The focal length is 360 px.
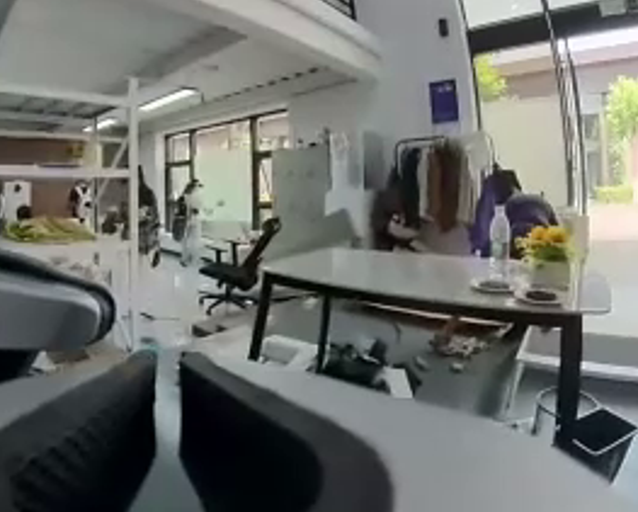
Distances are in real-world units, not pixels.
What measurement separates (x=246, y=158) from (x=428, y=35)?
129.53 inches

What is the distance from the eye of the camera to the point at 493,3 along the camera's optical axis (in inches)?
146.48

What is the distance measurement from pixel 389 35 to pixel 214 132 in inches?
133.63

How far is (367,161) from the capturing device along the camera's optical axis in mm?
4320

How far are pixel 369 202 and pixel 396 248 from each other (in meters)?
0.58

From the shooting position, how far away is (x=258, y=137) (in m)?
5.68

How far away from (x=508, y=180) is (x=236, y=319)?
9.529ft

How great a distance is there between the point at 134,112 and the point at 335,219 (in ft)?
9.71

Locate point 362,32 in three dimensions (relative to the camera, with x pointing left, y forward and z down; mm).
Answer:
(-637, 3752, -2404)

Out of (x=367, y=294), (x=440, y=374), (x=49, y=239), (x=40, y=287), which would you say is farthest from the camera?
(x=440, y=374)

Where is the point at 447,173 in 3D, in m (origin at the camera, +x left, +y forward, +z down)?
(-1.322, 3.818, -0.779)

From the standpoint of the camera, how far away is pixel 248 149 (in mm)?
5758

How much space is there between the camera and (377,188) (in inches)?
175.42

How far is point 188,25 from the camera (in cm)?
281.9

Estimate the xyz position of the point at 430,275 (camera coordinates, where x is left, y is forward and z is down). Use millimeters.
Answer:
(-395, 1388, 73)

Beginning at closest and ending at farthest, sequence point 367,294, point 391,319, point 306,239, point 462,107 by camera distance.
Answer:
point 367,294 → point 391,319 → point 462,107 → point 306,239

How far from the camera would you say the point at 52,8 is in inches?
73.43

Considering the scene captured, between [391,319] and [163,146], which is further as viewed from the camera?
[163,146]

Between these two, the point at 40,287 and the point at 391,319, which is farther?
the point at 391,319

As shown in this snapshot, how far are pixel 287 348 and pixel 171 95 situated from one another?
3468 mm

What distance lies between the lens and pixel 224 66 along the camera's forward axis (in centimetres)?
410.8

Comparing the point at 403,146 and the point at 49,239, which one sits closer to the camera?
the point at 49,239

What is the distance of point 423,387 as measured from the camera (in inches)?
82.27
